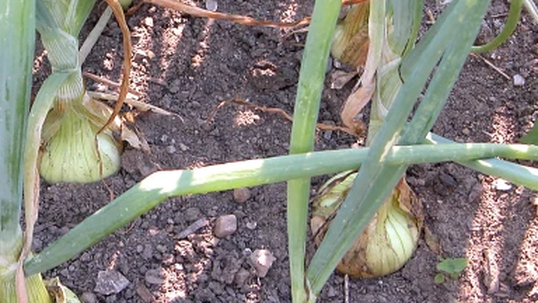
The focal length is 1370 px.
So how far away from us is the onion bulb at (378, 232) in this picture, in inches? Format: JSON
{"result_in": 32.9}
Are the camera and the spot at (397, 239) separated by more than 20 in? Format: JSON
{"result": true}
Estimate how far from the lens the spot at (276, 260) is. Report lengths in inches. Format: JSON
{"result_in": 34.2}
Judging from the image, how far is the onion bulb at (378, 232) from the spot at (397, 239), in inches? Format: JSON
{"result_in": 0.5}
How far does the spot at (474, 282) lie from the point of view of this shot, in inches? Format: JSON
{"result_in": 33.7}
